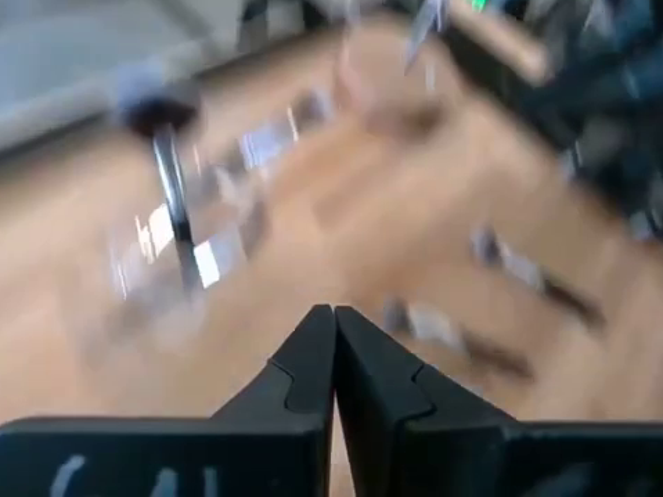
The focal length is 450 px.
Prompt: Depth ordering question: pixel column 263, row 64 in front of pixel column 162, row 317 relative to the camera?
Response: no

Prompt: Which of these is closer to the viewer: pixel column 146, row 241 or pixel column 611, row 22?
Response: pixel column 611, row 22

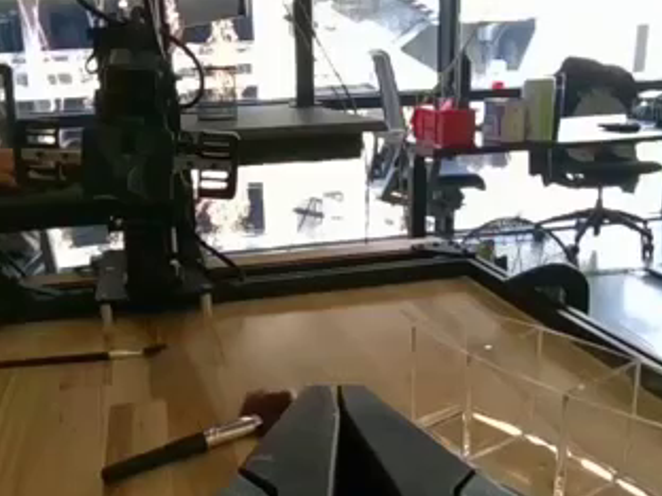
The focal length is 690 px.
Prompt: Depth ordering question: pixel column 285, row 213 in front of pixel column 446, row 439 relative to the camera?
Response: no

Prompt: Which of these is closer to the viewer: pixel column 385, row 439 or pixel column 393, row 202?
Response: pixel column 385, row 439

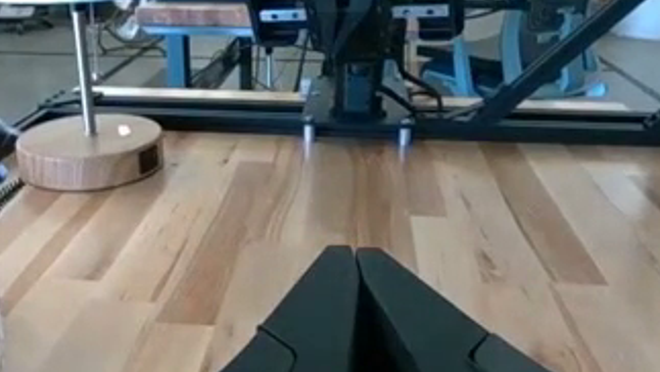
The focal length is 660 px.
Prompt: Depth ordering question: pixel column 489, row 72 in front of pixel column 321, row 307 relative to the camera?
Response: no

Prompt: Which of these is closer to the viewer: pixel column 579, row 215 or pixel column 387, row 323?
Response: pixel column 387, row 323

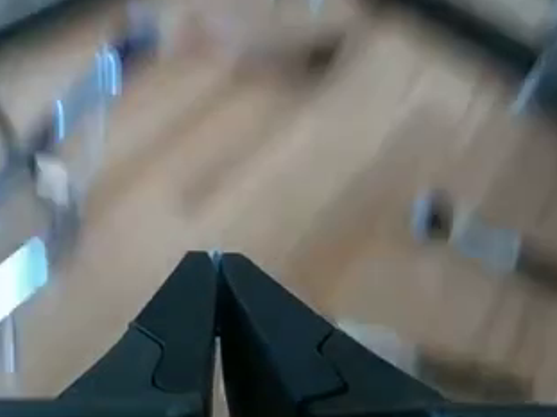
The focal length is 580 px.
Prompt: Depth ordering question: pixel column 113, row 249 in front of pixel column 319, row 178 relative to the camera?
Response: yes

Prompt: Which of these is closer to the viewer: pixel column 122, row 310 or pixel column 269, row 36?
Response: pixel column 122, row 310

